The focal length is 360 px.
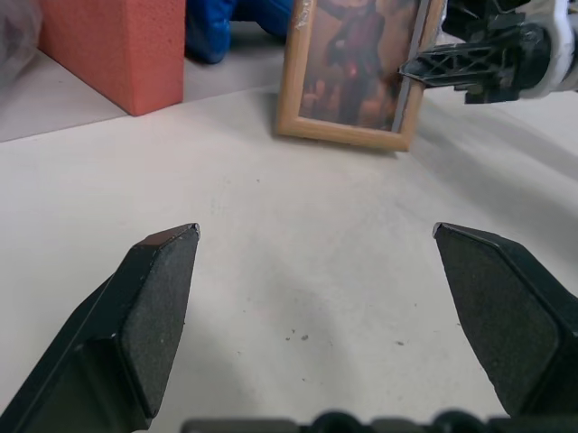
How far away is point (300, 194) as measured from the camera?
0.837ft

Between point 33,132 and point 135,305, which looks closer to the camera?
point 135,305

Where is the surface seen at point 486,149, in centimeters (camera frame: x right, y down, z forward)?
(20.5, -7.2, 36.7)

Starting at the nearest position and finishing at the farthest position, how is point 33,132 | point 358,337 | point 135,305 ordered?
point 135,305 < point 358,337 < point 33,132

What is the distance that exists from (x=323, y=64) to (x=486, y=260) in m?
0.24

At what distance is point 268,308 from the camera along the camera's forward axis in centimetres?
18.3

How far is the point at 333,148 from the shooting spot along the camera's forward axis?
0.31m

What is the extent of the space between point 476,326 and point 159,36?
263 mm

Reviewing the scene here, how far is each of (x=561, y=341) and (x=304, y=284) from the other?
0.14 metres

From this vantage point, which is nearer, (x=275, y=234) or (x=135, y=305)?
(x=135, y=305)

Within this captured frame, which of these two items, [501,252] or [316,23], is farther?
[316,23]

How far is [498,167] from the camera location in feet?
1.13

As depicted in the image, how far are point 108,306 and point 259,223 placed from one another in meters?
0.16

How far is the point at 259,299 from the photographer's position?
185 mm

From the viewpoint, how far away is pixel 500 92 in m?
0.29

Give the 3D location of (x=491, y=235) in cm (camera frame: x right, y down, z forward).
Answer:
(4.8, 0.4, 8.3)

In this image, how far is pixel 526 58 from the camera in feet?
0.88

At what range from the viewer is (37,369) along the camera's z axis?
0.06 meters

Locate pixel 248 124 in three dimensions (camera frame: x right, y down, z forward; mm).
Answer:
(-35, -81, 309)

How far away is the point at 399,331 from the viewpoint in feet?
0.62

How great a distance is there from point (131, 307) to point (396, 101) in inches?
11.17

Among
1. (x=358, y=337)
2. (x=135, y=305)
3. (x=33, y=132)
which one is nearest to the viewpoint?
(x=135, y=305)

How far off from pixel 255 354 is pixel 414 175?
0.21 meters
